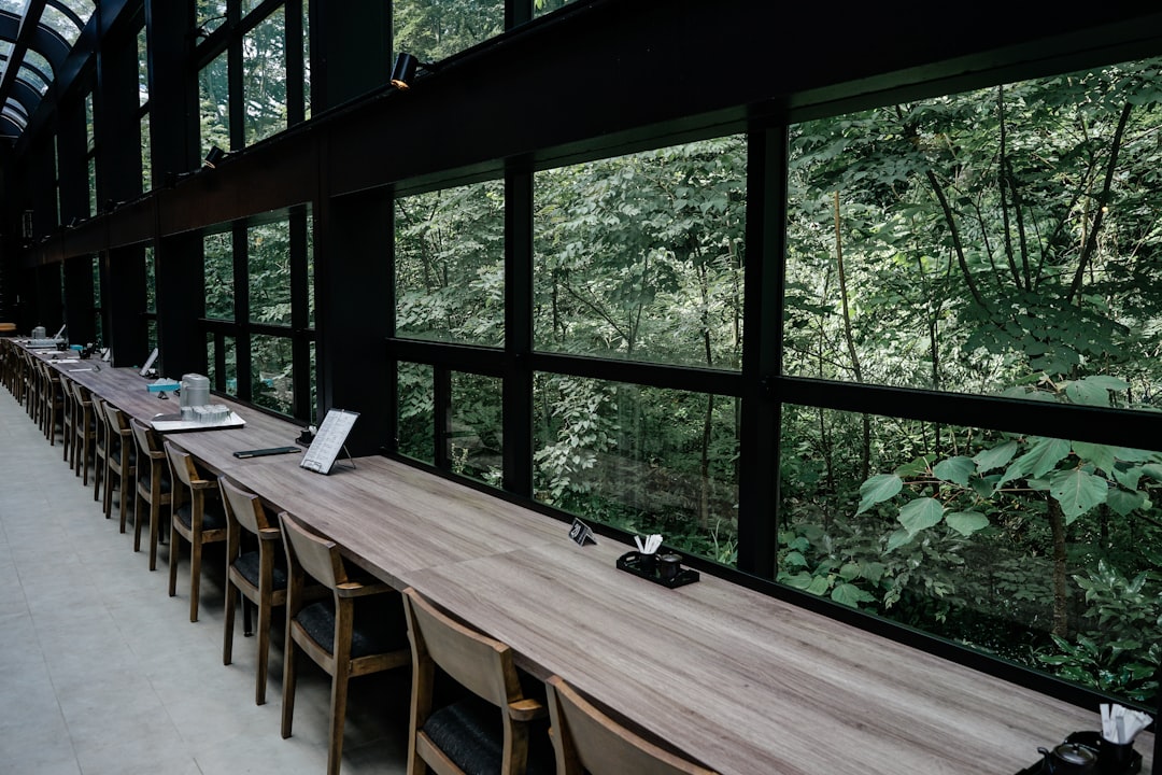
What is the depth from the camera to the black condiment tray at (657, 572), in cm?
239.5
